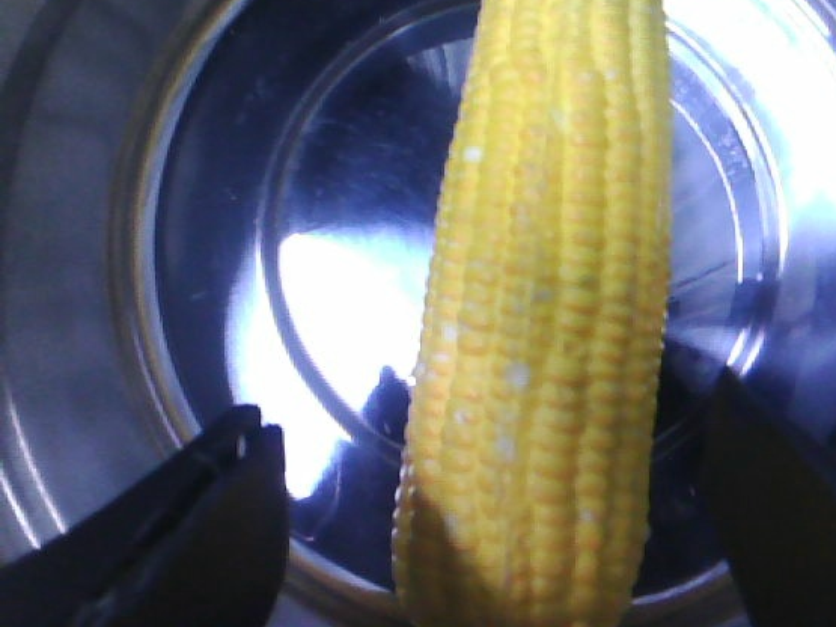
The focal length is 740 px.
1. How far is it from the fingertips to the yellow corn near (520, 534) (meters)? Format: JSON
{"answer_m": 0.015}
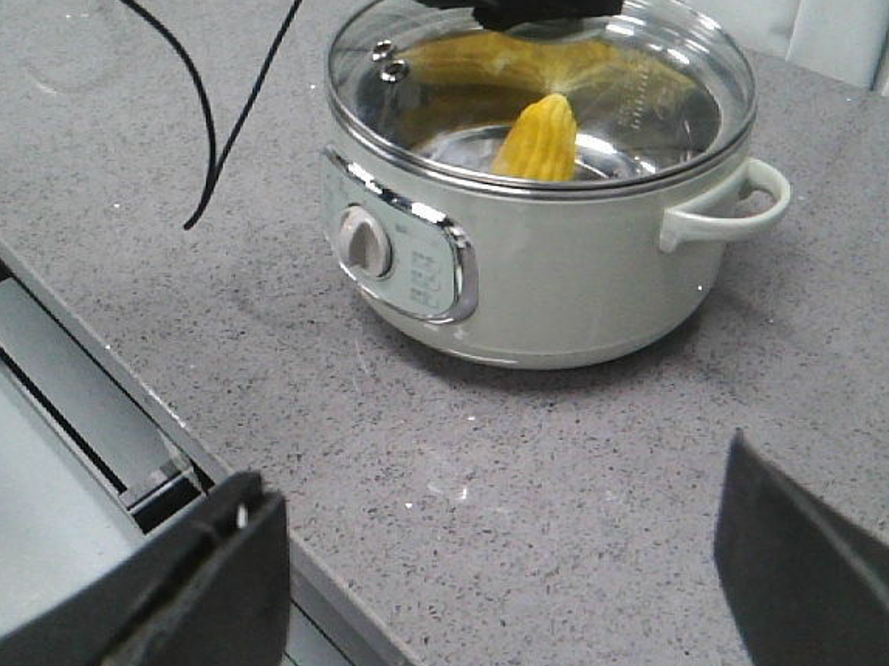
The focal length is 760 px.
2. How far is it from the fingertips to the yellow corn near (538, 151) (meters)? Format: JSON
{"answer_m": 0.365}
